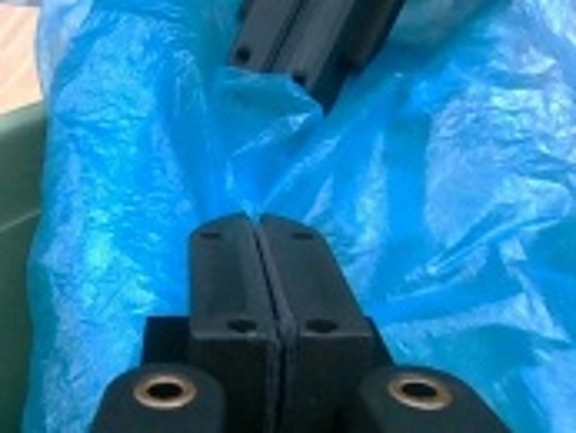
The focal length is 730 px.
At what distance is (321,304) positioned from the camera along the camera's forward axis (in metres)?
0.087

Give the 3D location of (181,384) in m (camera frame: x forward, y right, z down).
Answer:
(0.072, -0.011, 0.017)

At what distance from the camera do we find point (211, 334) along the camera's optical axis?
0.080 metres

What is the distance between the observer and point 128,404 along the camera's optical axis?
0.224 feet

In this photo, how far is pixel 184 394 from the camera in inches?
2.79

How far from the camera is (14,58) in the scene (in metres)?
0.537

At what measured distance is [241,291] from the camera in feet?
0.297

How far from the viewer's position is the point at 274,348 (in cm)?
8.1

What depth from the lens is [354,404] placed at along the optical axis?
0.245 feet

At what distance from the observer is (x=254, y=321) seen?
0.274 feet
